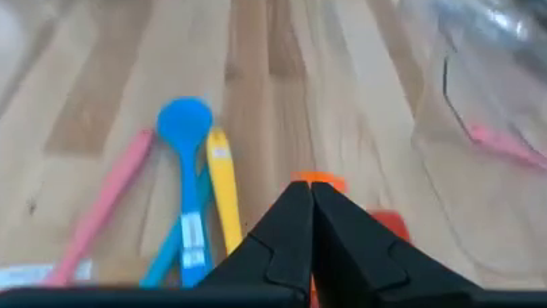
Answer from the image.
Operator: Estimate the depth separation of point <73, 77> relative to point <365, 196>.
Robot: 6.8 cm
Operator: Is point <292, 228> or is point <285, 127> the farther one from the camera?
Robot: Point <285, 127>
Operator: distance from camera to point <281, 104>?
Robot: 39.7 cm
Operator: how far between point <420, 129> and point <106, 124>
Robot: 27.0 cm
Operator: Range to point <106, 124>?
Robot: 35.8 cm
